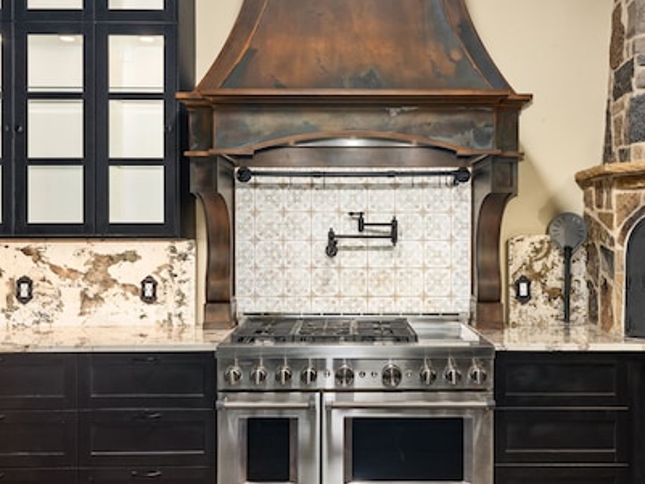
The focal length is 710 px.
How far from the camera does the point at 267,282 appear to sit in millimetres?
3953

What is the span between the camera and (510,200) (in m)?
3.98

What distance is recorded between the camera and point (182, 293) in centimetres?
396

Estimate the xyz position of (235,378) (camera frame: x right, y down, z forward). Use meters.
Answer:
(-0.39, 0.62, 3.24)

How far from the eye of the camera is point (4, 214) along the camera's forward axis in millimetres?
3753

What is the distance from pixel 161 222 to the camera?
3.78 metres

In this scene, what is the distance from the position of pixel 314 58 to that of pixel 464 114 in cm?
80

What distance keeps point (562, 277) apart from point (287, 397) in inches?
68.9

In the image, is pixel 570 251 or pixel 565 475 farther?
pixel 570 251

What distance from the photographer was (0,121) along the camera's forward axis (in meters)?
3.78

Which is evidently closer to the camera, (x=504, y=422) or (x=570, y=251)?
(x=504, y=422)

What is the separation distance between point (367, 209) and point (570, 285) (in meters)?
1.21

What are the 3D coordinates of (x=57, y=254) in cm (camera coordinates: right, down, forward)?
(-142, 7, 391)

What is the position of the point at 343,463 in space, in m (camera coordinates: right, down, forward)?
(0.10, 1.00, 3.22)

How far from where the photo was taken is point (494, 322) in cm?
377

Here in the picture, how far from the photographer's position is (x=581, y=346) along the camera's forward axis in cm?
322

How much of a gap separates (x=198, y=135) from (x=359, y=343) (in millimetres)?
1350

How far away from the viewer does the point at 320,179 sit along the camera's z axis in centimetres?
391

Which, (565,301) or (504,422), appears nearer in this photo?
(504,422)

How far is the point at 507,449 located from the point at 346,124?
5.69 ft

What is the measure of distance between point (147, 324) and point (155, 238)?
0.50 metres
